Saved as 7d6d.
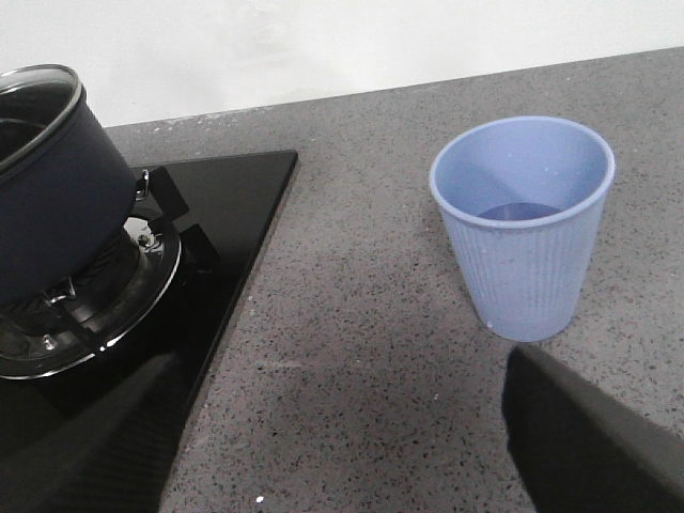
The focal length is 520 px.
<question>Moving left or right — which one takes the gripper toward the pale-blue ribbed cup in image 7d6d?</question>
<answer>right</answer>
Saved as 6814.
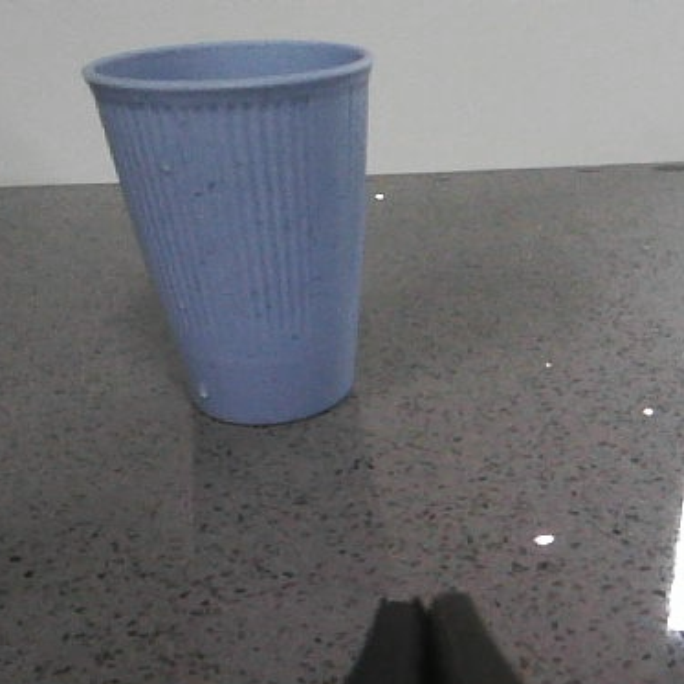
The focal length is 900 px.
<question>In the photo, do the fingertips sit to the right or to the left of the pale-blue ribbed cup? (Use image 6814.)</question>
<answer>right</answer>
